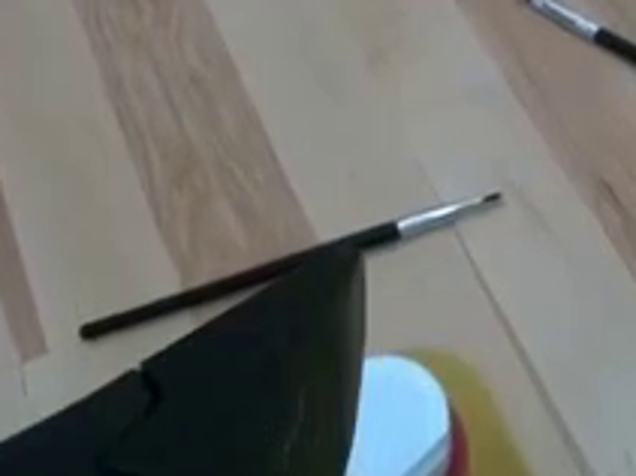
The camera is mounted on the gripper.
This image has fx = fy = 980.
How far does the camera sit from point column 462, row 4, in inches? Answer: approximately 14.8 in
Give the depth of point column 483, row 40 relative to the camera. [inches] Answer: approximately 14.4 in
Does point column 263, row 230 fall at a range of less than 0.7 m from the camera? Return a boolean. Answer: true
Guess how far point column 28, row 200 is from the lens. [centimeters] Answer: approximately 36.3 cm
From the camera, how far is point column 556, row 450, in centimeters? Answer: approximately 29.3 cm
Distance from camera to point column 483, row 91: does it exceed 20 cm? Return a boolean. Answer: true
